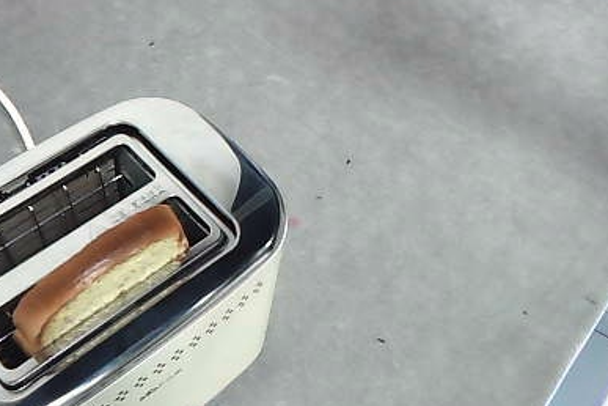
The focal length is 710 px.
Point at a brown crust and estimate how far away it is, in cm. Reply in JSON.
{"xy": [151, 225], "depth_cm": 36.8}
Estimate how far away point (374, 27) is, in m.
0.764
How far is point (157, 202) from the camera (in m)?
0.433
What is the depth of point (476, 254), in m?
0.624
